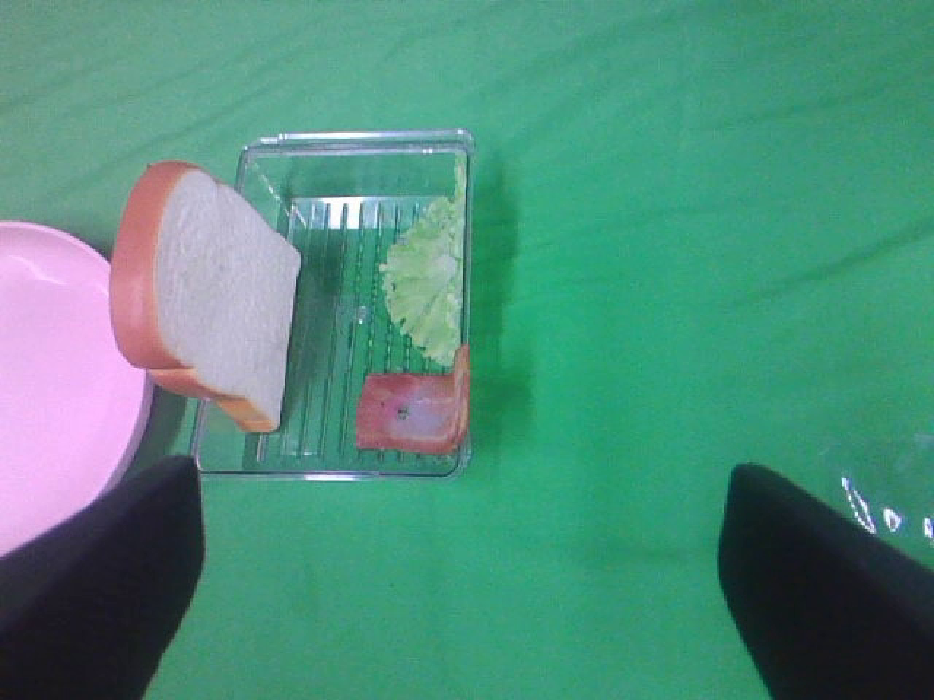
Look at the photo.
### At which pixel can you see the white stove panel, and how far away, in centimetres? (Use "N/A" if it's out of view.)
N/A

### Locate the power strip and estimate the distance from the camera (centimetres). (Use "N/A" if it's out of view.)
N/A

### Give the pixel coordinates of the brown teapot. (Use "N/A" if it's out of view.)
N/A

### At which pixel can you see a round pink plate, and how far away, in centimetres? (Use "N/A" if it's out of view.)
column 51, row 379, 41.4cm

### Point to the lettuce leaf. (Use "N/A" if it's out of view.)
column 426, row 270

